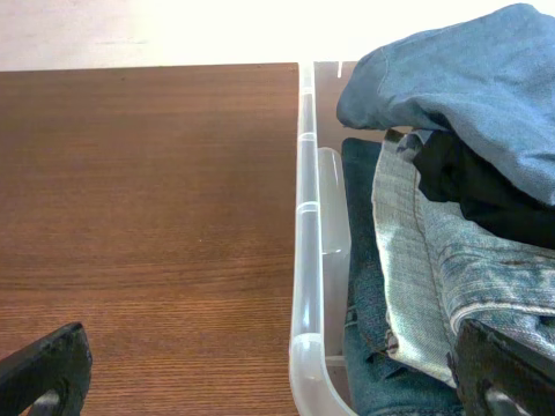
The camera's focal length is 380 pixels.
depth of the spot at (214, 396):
22.5 centimetres.
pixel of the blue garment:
(494, 81)
